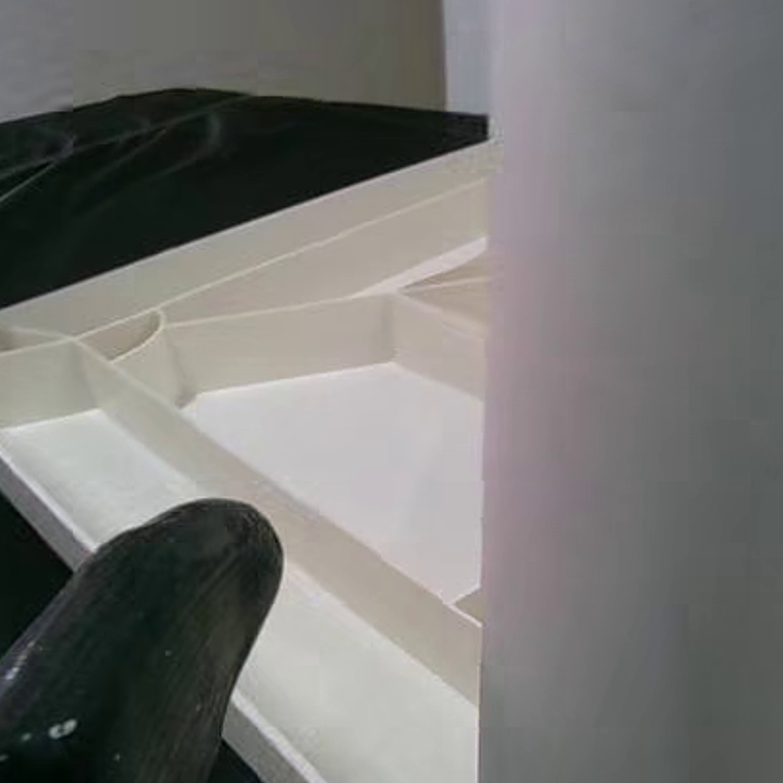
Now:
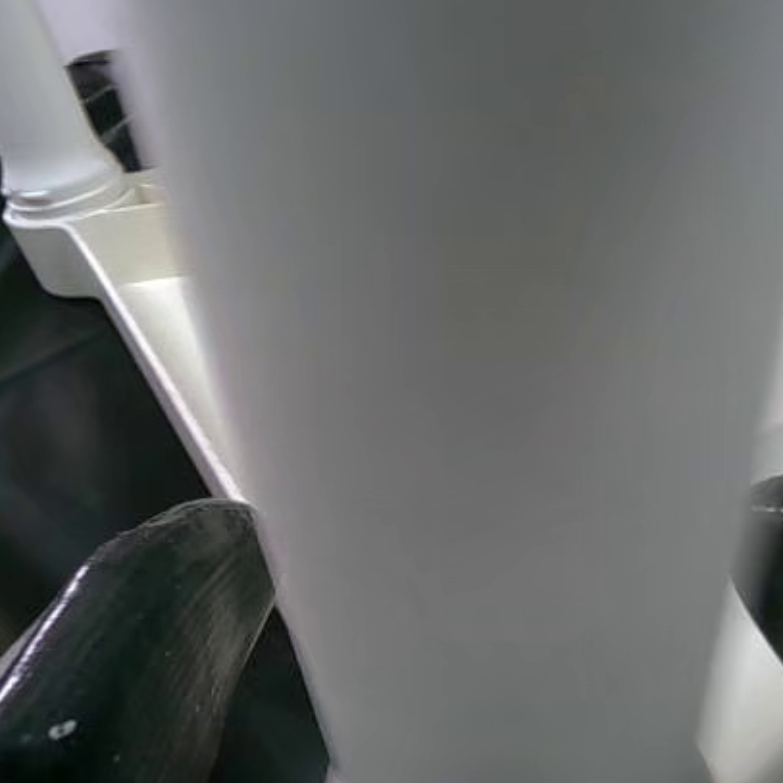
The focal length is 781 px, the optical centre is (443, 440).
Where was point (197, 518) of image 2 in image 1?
on the gripper
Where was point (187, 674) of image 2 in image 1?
on the gripper
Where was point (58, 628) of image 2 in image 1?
on the gripper
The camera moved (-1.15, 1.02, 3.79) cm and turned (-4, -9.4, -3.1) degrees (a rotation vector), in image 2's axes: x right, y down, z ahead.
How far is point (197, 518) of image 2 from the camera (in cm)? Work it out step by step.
In image 1: it moves with the camera, so can't triangulate
Depth ≈ 8.0 cm
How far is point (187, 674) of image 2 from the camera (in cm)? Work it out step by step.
In image 1: it moves with the camera, so can't triangulate
Depth ≈ 7.2 cm
